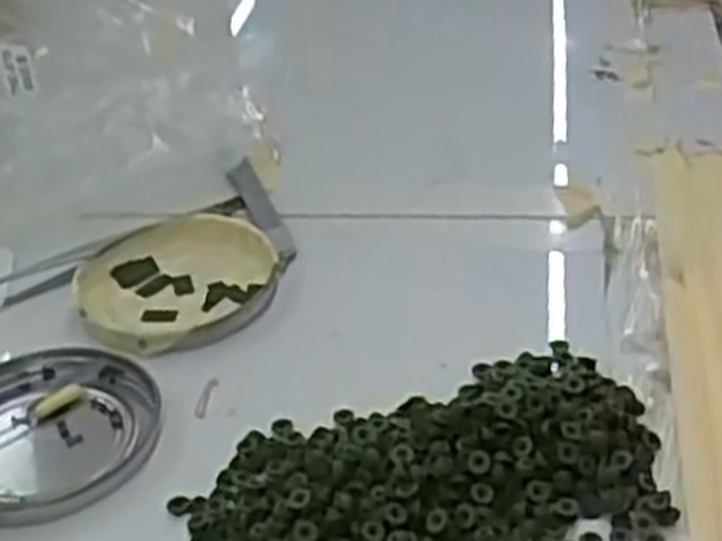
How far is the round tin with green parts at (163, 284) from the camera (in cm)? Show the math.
Edge pixels: (80, 316), (278, 251)
Physical span ≈ 8.4 cm
Span in the image = √((278 − 80)² + (316 − 251)²) = 208 px
Focal length ≈ 1150 px
Depth = focal length × physical span ÷ span in the image = 1150 × 8.4 ÷ 208 = 46.4 cm
